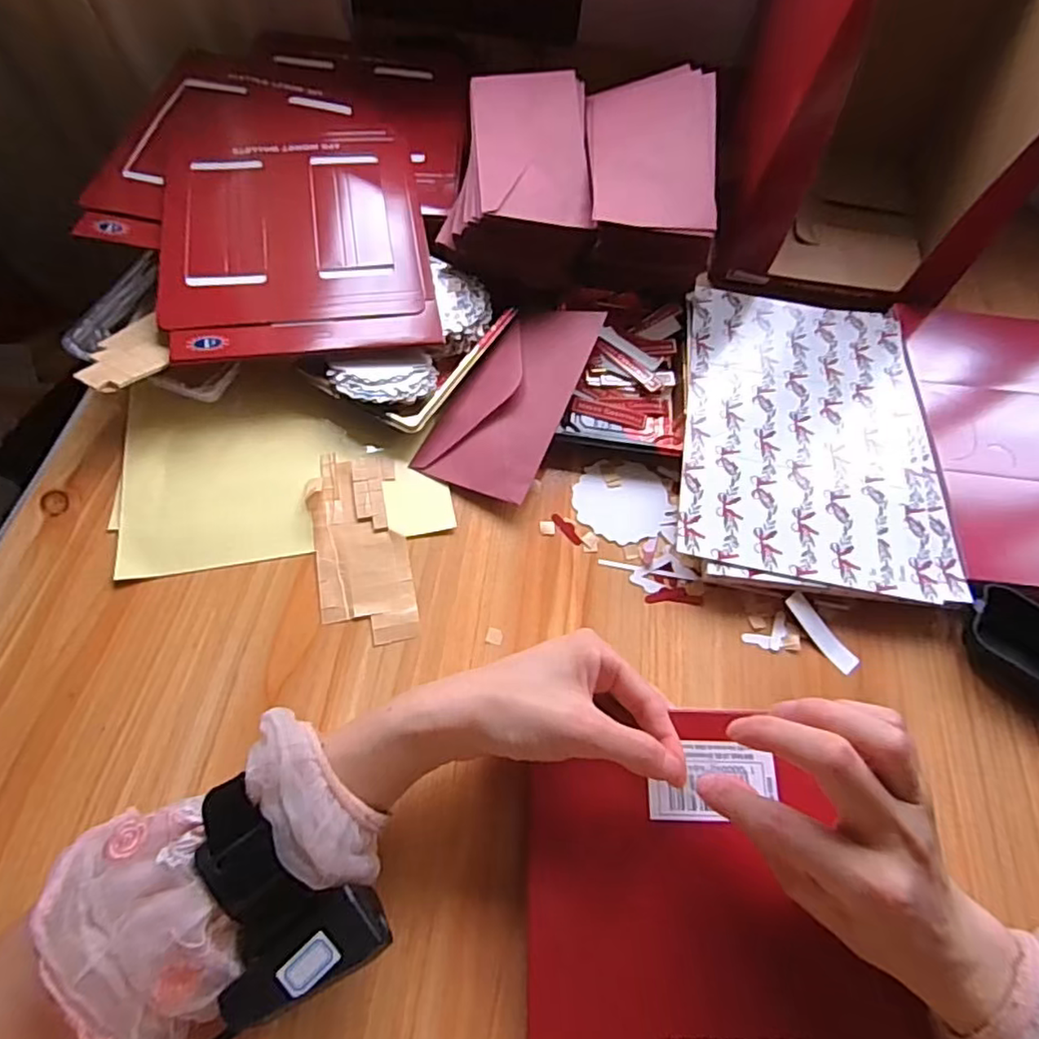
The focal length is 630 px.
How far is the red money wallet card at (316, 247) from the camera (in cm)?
51.8
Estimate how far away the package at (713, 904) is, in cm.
31.1
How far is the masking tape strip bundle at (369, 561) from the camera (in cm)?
43.2
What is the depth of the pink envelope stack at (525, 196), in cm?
53.4
